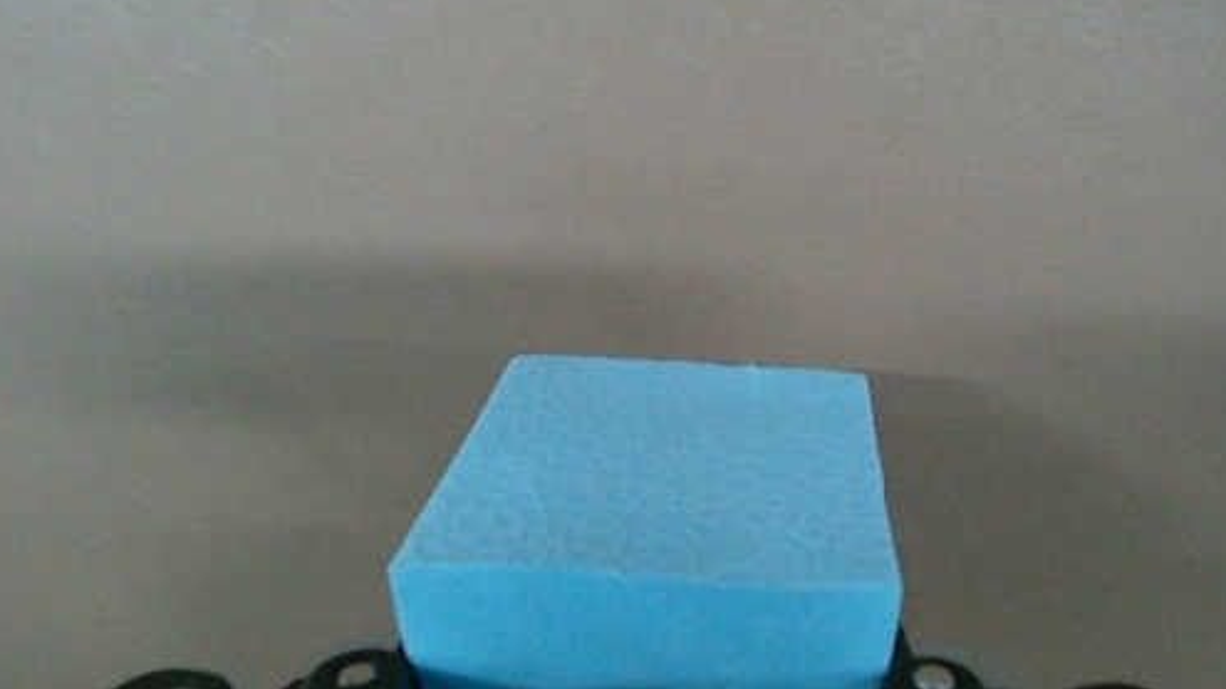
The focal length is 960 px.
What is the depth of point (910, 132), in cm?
17.6
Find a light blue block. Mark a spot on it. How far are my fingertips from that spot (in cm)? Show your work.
Where the fingertips would meet: at (673, 629), depth ≈ 16.4 cm
Light blue block: at (645, 578), depth ≈ 10.5 cm
Forward = object depth - fingertip depth = 10.5 - 16.4 = -5.9 cm
Right of the fingertips ≈ 0.1 cm
Down from the fingertips ≈ -2.8 cm
Distance = √(forward² + right² + down²) = √((-5.9)² + 0.1² + (-2.8)²) = 6.5 cm
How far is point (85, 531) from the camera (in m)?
0.19
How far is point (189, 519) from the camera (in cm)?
19.2
